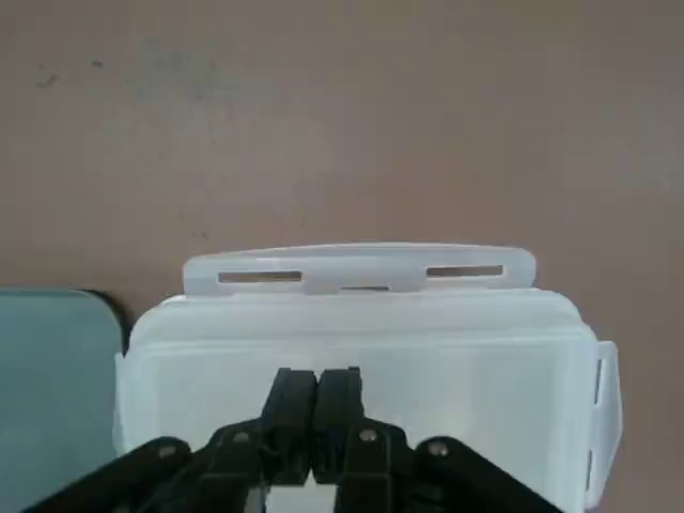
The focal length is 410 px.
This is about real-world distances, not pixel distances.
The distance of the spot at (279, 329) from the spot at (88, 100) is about 22.8 cm.
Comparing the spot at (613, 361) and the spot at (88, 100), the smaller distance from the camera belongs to the spot at (88, 100).
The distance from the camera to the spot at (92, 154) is 29.0 cm.
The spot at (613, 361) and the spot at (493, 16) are 28.5 cm apart.
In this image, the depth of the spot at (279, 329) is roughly 19.3 cm.
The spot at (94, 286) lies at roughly 29.9 cm from the camera.
